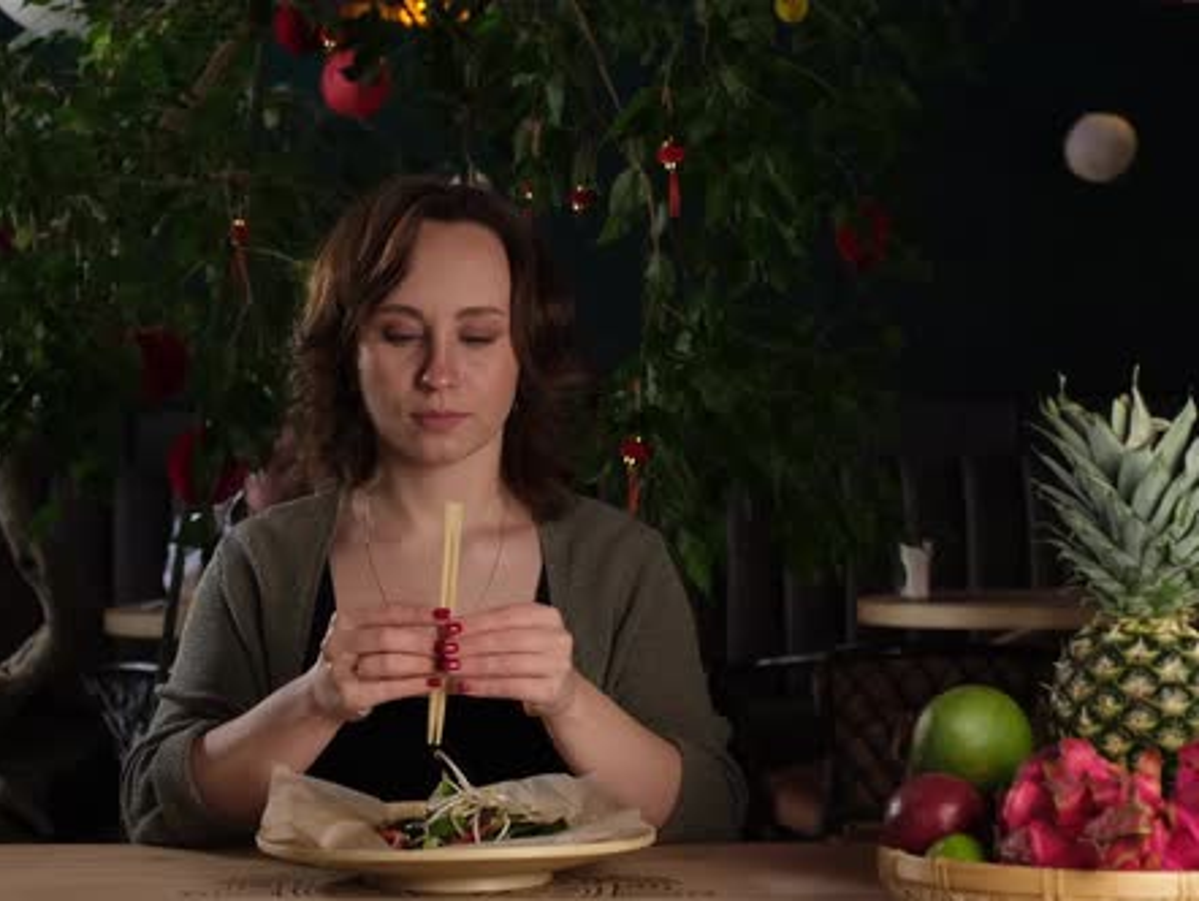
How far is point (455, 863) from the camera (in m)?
1.869
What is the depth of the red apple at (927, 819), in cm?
177.2
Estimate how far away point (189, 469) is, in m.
3.771
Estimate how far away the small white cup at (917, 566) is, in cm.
581.6
